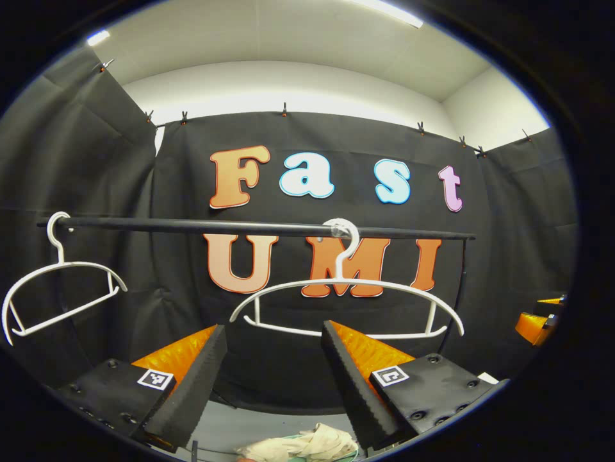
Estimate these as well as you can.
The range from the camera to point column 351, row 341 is 0.105 m.
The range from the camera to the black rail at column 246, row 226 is 0.229 m.
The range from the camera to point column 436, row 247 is 0.801 m.
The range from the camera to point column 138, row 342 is 0.528 m.
